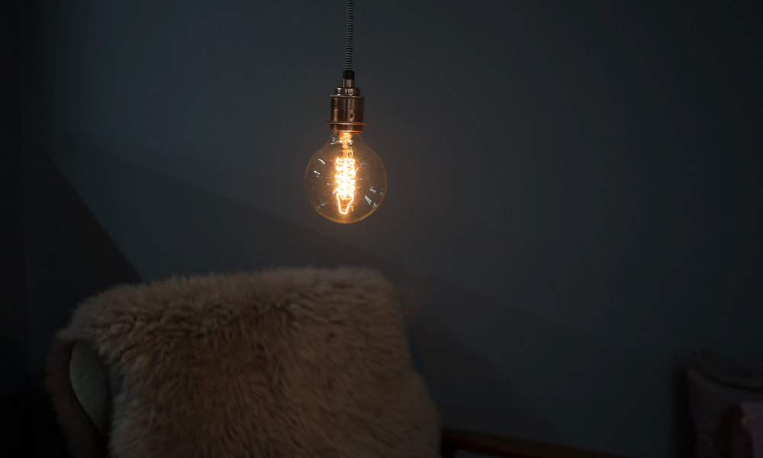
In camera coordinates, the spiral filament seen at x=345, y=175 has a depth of 855mm.
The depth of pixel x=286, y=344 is 818mm.
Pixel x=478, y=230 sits 997mm from the camera.
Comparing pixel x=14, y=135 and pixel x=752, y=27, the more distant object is pixel x=14, y=135.
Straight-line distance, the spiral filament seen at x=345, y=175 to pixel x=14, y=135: 549mm.
